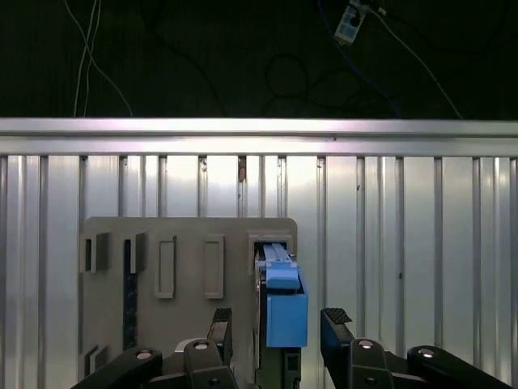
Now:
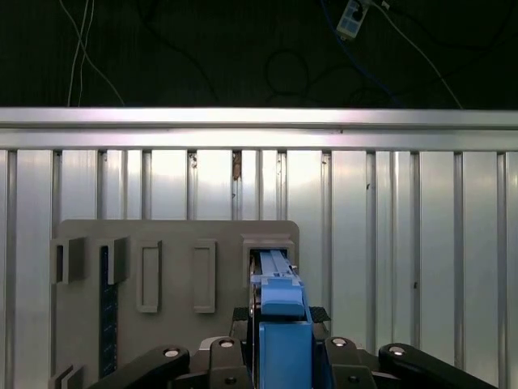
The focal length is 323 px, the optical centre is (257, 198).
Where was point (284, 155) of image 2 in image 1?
[284, 160]
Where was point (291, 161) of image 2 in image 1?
[290, 165]
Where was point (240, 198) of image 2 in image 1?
[245, 198]
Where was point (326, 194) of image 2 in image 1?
[321, 194]
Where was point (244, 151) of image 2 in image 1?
[248, 157]
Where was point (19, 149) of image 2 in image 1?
[49, 155]
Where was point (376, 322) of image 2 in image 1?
[365, 307]
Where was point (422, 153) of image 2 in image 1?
[405, 158]
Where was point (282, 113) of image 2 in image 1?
[282, 123]
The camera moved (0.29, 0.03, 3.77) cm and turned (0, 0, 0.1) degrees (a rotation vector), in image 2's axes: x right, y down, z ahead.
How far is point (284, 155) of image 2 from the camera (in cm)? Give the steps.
Match in image 1: (284, 160)
Lens distortion: small
Without the rotation = (284, 160) rotated by (0, 0, -0.1) degrees = (284, 160)
Parallax in y = 160 - 155 = 5 px, too small to triangulate
Depth ~ 29.0 cm
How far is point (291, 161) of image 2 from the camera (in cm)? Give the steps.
Match in image 1: (290, 165)
Lens distortion: small
Without the rotation = (290, 165) rotated by (0, 0, -0.1) degrees = (290, 165)
Parallax in y = 165 - 161 = 4 px, too small to triangulate
Depth ~ 28.5 cm
